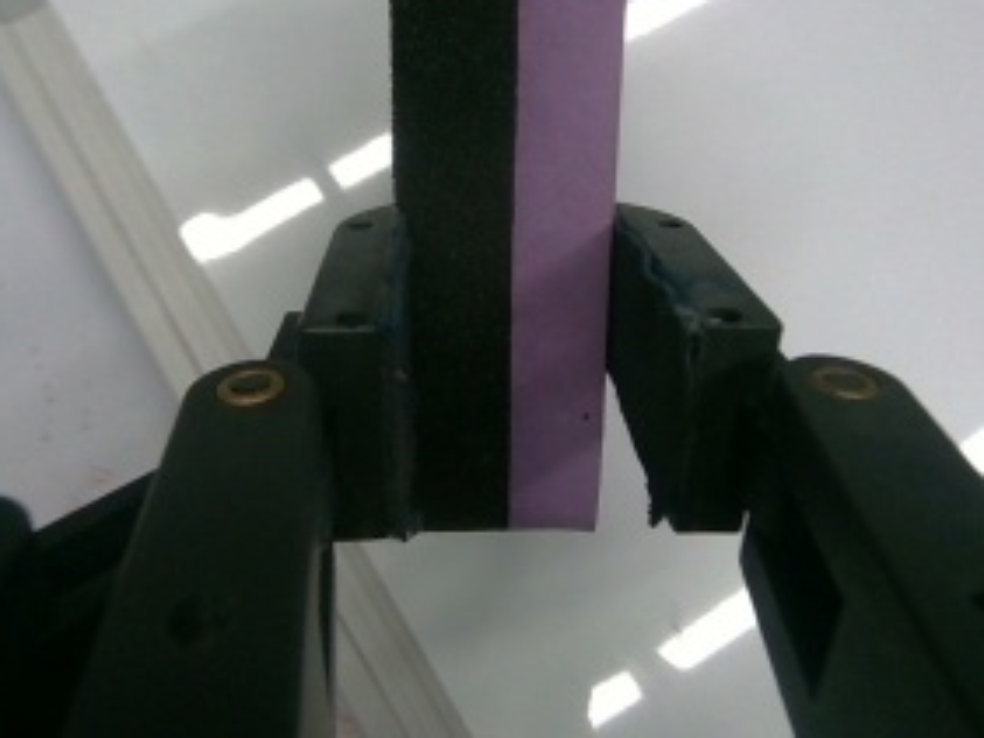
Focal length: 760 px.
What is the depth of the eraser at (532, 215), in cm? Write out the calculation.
True size ~ 2.8 cm
Edges: (404, 215), (611, 215)
Size in the image = 611 - 404 = 207 px
Distance = focal length * true size / size in the image = 760 * 2.8 / 207 = 10.3 cm
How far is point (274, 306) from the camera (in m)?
0.164
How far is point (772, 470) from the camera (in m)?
0.078
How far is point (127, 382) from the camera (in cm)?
16.5
